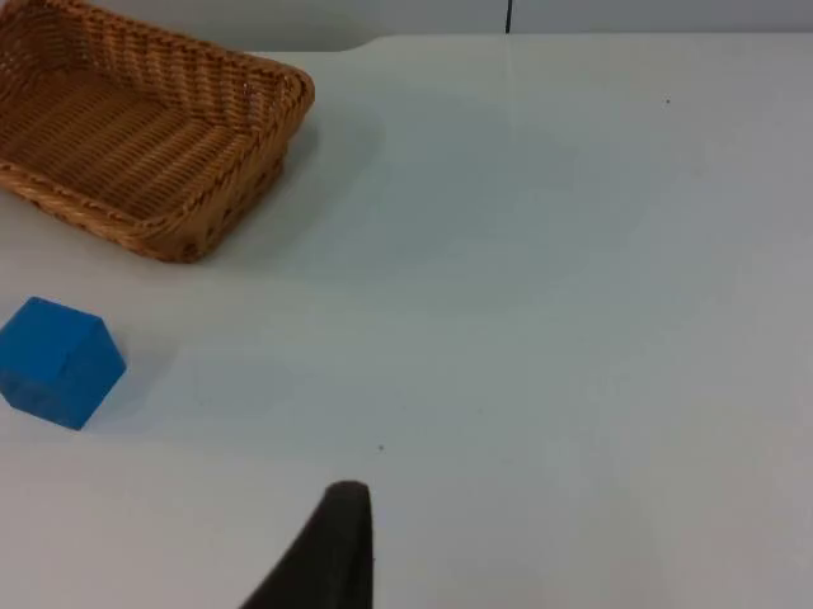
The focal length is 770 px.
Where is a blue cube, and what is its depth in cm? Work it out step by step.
Position in the image: (57, 359)
Edge pixels: (38, 417), (77, 310)
Size in the image = √((77 - 38)² + (417 - 310)²) = 114 px
Real size ≈ 6.7 cm
Distance from the camera = focal length × real size / size in the image = 770 × 6.7 / 114 = 45.3 cm
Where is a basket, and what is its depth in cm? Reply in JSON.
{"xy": [240, 189], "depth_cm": 52.6}
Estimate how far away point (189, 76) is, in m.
0.611
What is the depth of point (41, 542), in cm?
40.3
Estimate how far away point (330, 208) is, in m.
0.572
